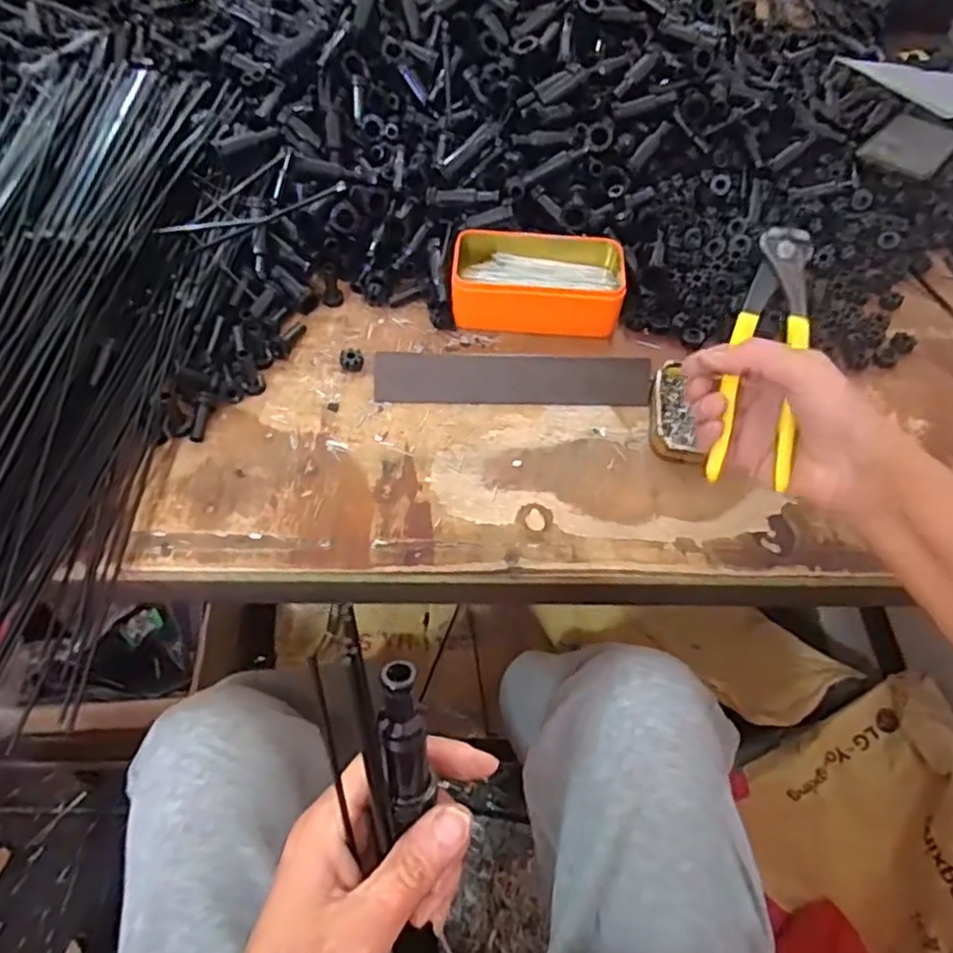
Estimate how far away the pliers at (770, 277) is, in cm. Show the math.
Opposite edges: (808, 232), (773, 486)
True size across the line of sight ~ 15.5 cm
Size in pixels = sqrt((808 - 773)**2 + (486 - 232)**2) = 256 px
Focal length ~ 690 px
Depth = focal length * true size / size in pixels = 690 * 15.5 / 256 = 41.8 cm
